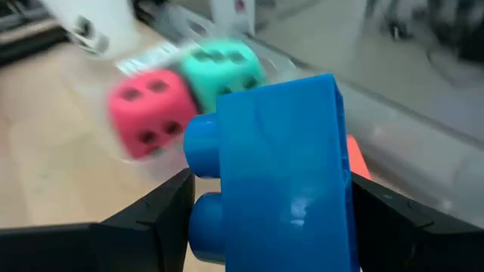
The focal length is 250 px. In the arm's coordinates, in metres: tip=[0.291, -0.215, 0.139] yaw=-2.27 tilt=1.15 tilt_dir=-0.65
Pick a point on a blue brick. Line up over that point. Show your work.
Blue brick: at (280, 174)
Where the gripper would land: (267, 178)
Gap right in the picture ≈ 0.004 m
Gap up in the picture ≈ -0.017 m
Picture right, in the arm's axes = (cos(yaw), sin(yaw)) = (cos(-2.27), sin(-2.27)) = (-0.644, -0.765)
Picture up, in the arm's axes = (-sin(yaw), cos(yaw)) = (0.765, -0.644)
Move = gap right * picture right + gap up * picture up = 0.004 * (-0.644, -0.765) + (-0.017) * (0.765, -0.644) = (-0.016, 0.008) m
Goal = tip + move = (0.291, -0.215) + (-0.016, 0.008) = (0.275, -0.207) m
Length of the move = sqrt((-0.016)^2 + 0.008^2) = 0.018 m
Already lined up (within 0.02 m)? 0.018 < 0.02, so yes
